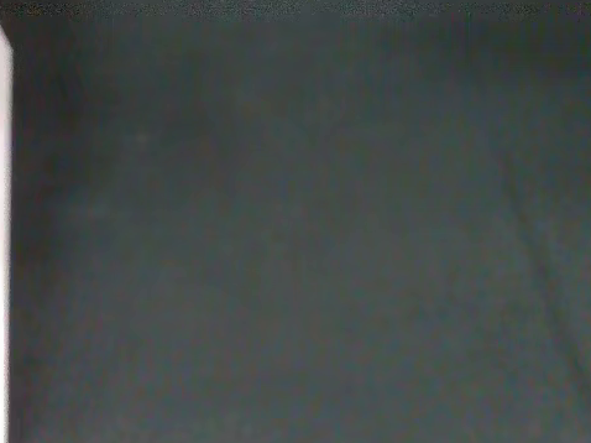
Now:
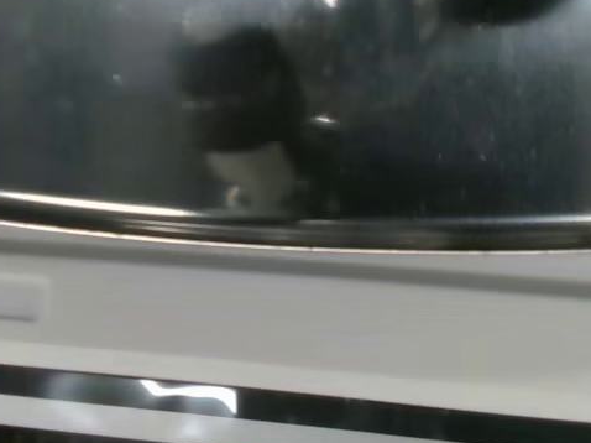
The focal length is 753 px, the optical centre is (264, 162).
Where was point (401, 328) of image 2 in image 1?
out of view
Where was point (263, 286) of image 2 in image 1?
out of view
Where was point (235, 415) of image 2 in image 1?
out of view
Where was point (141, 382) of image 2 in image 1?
out of view
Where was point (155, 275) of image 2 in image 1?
out of view
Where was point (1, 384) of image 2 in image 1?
out of view
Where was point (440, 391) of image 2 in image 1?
out of view
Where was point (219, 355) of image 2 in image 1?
out of view
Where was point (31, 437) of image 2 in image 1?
out of view
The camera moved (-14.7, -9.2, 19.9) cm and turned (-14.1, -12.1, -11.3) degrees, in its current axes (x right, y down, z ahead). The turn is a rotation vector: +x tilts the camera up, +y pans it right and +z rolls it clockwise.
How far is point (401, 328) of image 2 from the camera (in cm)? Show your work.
Match in image 1: out of view, so can't triangulate
Estimated depth ≈ 14.2 cm
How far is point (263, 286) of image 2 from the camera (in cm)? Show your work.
Match in image 1: out of view, so can't triangulate
Estimated depth ≈ 14.8 cm
